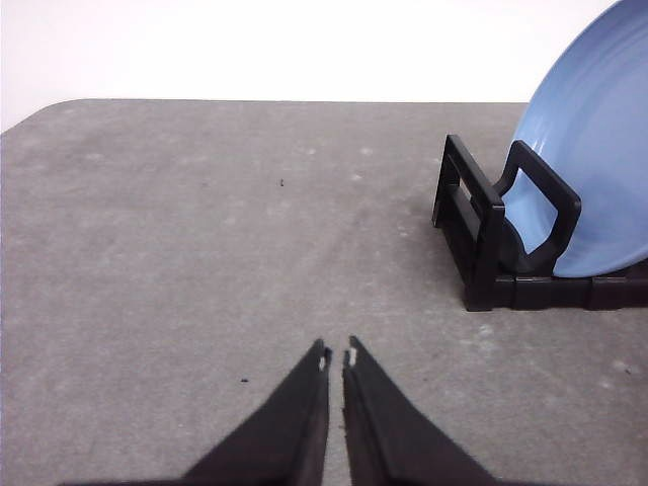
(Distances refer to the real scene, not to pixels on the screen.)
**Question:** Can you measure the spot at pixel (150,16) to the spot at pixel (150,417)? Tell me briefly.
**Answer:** 58.5 cm

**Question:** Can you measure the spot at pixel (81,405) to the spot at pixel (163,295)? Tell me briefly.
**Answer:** 9.2 cm

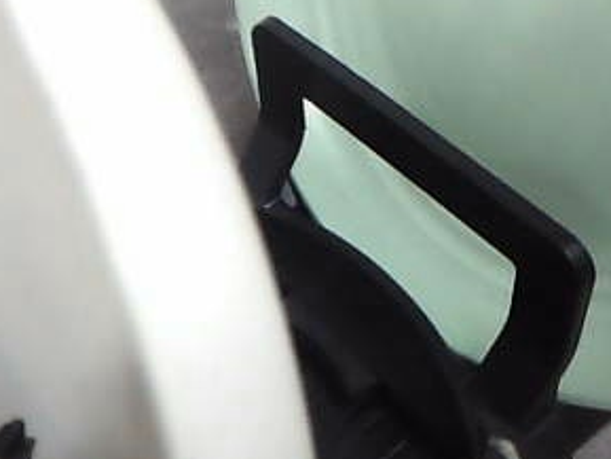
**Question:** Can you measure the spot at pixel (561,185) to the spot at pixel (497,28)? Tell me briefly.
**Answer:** 4.4 cm

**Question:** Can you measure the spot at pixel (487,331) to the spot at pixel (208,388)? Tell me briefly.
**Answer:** 16.4 cm

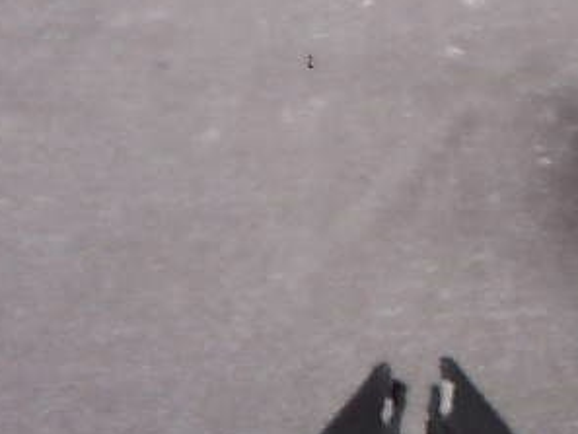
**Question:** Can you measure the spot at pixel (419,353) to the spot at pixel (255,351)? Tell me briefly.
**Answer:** 5.3 cm

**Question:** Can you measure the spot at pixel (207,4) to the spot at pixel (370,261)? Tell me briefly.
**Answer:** 26.8 cm

